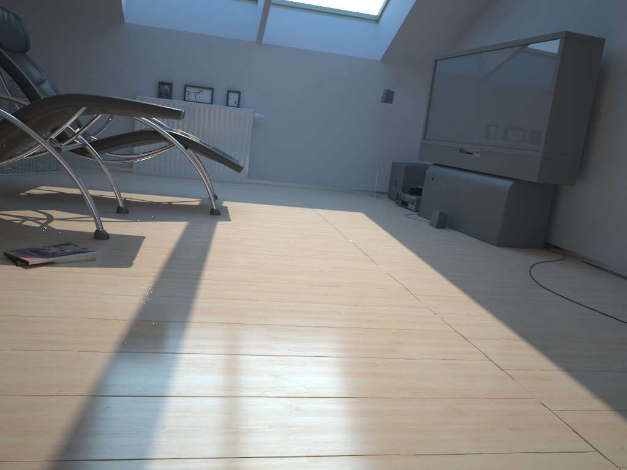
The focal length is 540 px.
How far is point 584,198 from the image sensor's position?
370 centimetres

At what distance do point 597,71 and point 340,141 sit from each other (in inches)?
121

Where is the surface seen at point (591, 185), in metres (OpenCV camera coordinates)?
(1.86, -0.33, 3.64)

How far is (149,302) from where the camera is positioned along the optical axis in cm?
193

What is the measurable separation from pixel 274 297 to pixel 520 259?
2024 mm

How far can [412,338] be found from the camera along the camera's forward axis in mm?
1880

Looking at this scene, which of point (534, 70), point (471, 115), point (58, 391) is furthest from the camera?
point (471, 115)

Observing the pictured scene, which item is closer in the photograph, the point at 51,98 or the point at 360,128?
the point at 51,98

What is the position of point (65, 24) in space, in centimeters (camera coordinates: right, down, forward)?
(-245, -209, 537)

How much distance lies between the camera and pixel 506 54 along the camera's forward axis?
3953 mm

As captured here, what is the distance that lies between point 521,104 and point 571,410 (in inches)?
109

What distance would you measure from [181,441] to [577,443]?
93 centimetres

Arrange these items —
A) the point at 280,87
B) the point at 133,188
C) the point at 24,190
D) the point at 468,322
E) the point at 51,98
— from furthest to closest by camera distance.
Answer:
the point at 280,87 > the point at 133,188 > the point at 24,190 > the point at 51,98 > the point at 468,322

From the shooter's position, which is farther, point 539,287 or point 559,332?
point 539,287

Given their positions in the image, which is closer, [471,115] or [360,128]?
[471,115]

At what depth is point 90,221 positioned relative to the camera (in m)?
3.14

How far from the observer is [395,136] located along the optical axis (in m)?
6.27

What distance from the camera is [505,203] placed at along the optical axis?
3806mm

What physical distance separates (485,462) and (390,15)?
5.46m

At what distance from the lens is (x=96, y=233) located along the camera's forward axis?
276cm

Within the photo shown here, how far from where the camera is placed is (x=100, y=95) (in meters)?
2.69

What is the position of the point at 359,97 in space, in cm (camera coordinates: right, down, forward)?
(51, -154, 610)

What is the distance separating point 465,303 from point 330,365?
3.26 feet
